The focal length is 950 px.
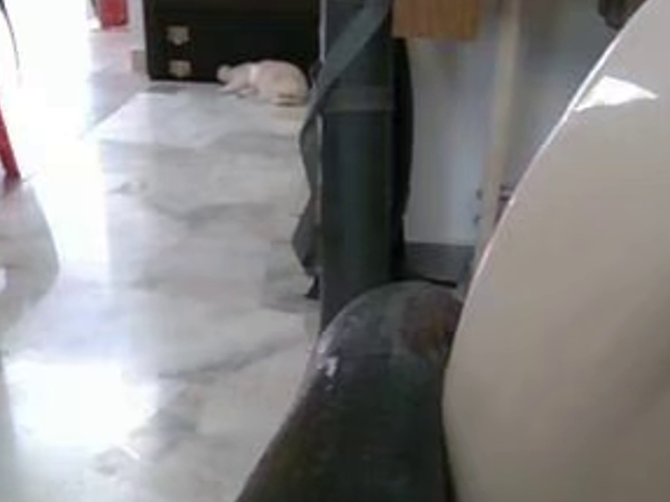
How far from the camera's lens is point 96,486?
1.346 meters

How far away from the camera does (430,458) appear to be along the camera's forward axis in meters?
0.063

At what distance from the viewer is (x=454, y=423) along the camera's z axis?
6.3 centimetres

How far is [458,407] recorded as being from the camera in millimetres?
63
